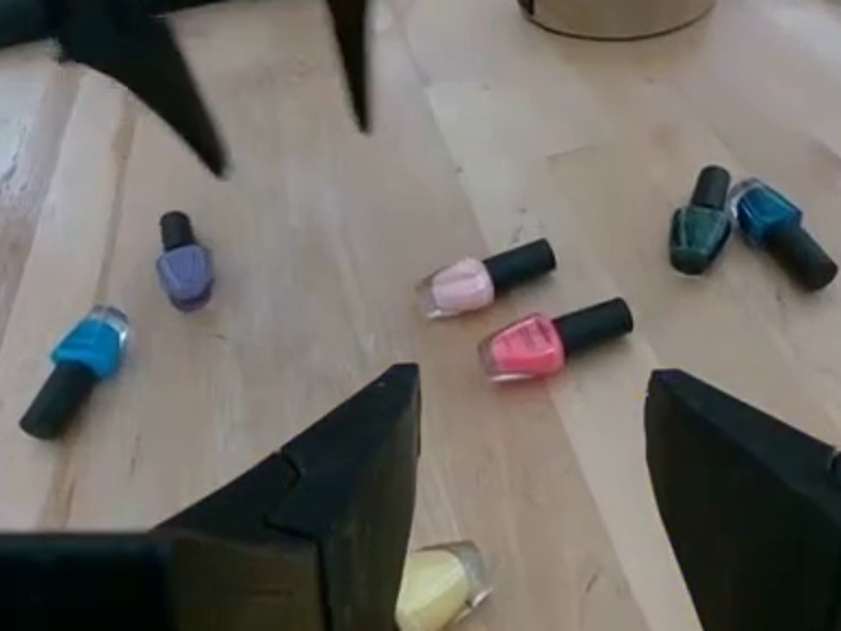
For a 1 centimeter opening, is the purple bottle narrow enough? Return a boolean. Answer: false
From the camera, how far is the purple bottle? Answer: 32.5 centimeters
